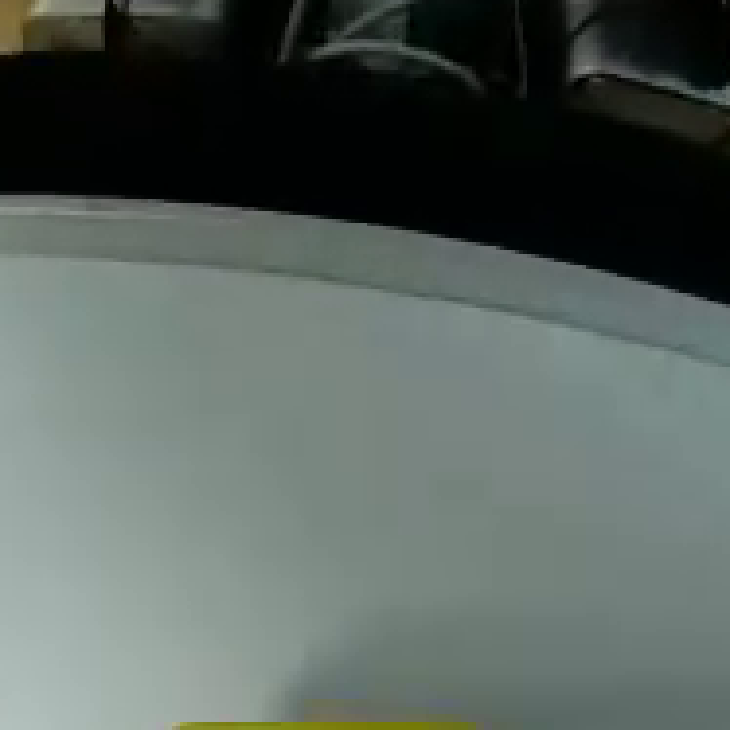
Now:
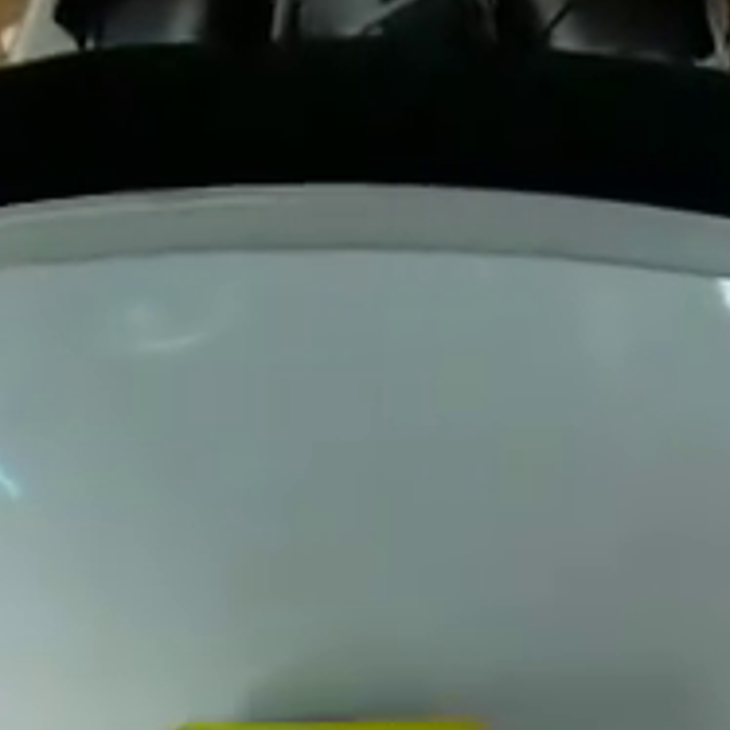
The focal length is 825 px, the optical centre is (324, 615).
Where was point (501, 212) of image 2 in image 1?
[372, 246]
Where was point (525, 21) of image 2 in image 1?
[551, 24]
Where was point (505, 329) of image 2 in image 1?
[349, 354]
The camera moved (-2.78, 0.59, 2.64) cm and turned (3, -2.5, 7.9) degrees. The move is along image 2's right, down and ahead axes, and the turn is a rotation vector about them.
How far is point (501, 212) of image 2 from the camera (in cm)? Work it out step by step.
Same point in image 1: (372, 246)
Lens distortion: too large to triangulate
Depth by eye ≈ 14.7 cm
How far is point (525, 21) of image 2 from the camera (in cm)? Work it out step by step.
Same point in image 1: (551, 24)
Lens distortion: too large to triangulate
Depth by eye ≈ 73.4 cm
